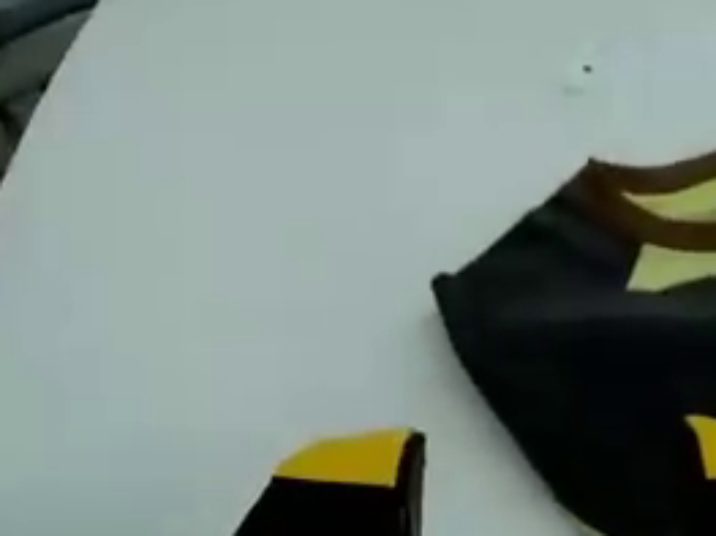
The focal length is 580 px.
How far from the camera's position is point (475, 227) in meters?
0.30

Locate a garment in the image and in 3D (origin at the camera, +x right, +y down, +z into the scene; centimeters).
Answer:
(709, 330), at (12.5, 2.7, 18.4)

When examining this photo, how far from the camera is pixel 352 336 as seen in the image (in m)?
0.27

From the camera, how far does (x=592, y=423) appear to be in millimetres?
188

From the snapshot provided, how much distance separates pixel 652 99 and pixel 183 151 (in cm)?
33.9

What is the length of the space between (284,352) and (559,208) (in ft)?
0.49

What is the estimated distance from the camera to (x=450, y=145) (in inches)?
13.89

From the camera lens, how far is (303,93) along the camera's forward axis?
0.43m

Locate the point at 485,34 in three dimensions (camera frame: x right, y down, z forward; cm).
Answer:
(10.4, -20.1, 46.1)

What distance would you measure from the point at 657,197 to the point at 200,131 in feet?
1.06

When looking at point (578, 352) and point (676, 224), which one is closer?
point (578, 352)

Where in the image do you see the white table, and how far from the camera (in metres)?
(273, 140), 0.394 metres

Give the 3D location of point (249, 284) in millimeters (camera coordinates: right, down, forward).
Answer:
(-58, 10, 300)

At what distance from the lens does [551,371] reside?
0.20 meters

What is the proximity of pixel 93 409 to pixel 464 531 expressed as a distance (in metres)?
0.18

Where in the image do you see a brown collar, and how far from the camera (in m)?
(695, 194), 0.269 m

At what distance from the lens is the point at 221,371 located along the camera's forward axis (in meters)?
0.26

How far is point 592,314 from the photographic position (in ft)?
0.69

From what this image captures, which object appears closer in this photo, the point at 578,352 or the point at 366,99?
the point at 578,352

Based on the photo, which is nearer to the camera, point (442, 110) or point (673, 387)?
point (673, 387)
